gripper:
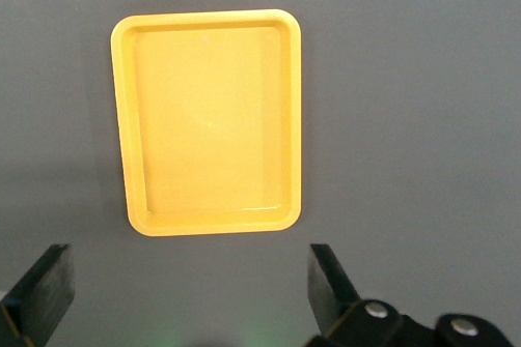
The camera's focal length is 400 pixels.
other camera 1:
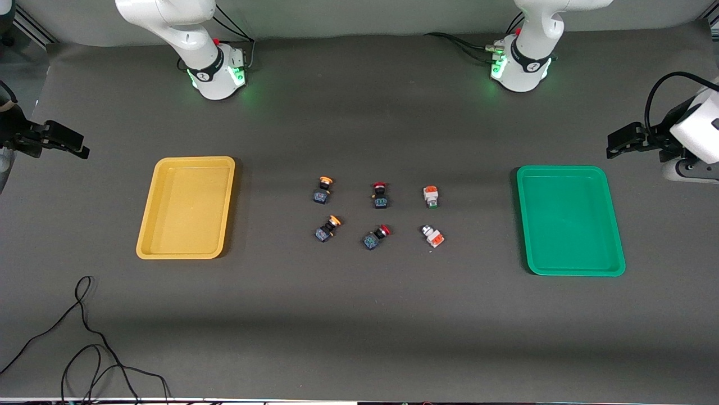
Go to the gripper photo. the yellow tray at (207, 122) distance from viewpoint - 61.6 centimeters
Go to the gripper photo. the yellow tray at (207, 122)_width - 27.1 centimeters
